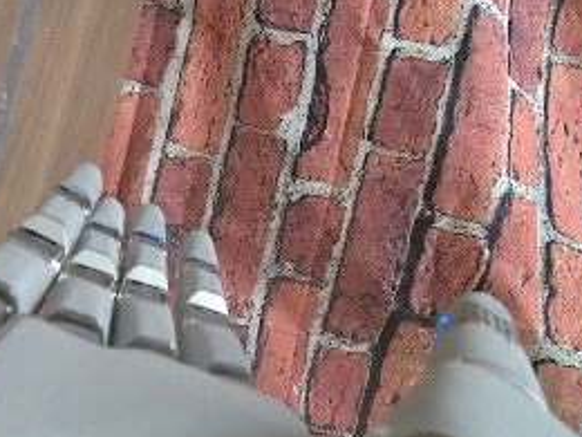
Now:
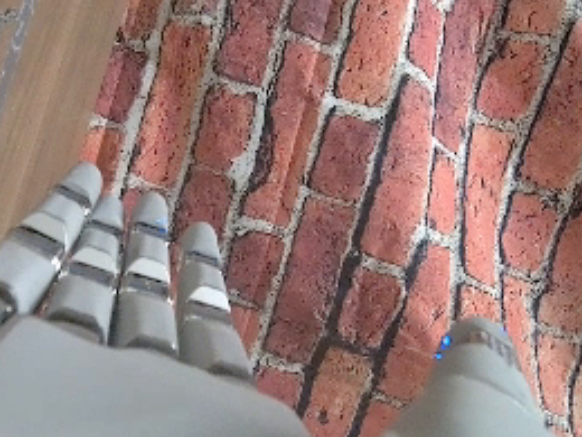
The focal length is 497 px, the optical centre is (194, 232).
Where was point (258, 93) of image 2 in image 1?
[308, 40]
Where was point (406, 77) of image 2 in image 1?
[476, 9]
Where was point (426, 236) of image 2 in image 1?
[509, 188]
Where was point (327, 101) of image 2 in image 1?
[387, 43]
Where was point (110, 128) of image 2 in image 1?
[145, 94]
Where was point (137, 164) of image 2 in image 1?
[176, 131]
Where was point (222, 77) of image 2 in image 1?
[267, 26]
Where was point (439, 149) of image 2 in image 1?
[517, 90]
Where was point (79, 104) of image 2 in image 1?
[113, 58]
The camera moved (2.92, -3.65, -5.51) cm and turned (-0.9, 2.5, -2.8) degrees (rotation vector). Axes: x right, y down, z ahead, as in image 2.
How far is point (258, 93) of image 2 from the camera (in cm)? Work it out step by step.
In image 1: (308, 40)
Lens distortion: small, but non-square pixels can throw off triangulation
Depth by eye: about 55.7 cm
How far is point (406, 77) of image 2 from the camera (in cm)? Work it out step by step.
In image 1: (476, 9)
Lens distortion: small, but non-square pixels can throw off triangulation
Depth by eye: about 54.3 cm
